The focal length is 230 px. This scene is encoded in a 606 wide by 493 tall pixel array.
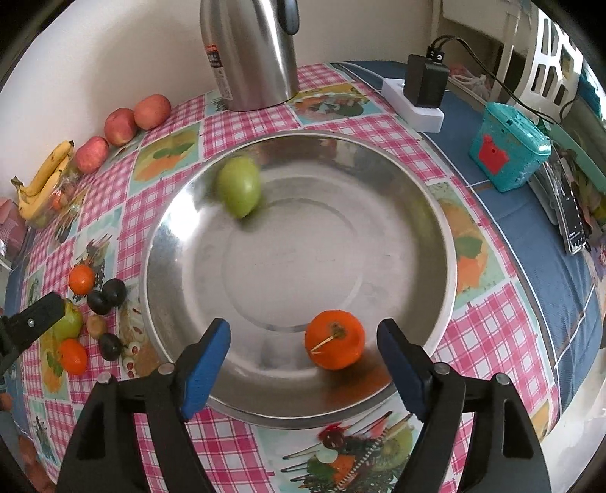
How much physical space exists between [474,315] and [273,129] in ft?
0.931

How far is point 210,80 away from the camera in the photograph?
0.329m

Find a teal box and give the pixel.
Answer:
[508, 148]

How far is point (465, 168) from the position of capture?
0.205 m

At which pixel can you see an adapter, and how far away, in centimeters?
(420,91), 19.3 centimeters

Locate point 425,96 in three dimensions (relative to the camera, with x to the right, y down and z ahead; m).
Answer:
(0.148, -0.197, 0.199)

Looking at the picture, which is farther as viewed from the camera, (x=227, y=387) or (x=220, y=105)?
(x=220, y=105)

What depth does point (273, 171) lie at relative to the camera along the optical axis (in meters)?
0.211

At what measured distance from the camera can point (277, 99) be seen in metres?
0.277

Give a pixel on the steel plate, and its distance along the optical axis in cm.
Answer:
(295, 258), 17.9 cm

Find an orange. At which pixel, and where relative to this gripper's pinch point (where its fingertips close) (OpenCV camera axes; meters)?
(334, 339), offset (0.017, 0.007, -0.008)

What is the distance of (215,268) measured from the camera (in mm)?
181

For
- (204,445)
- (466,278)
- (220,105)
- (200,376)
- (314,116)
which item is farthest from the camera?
(220,105)

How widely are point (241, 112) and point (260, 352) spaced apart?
0.321 metres

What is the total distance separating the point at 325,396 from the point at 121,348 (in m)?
0.187

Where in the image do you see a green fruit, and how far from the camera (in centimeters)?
(239, 186), 18.0 centimeters

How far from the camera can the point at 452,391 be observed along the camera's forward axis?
0.055 meters

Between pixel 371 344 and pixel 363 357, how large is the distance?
11 millimetres

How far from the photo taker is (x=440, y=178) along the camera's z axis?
0.655 feet

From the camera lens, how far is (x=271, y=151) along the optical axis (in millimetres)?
203

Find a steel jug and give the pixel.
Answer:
[250,53]

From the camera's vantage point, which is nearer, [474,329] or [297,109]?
[474,329]

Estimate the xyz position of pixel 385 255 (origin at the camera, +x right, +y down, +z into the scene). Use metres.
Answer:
(0.064, -0.004, 0.170)
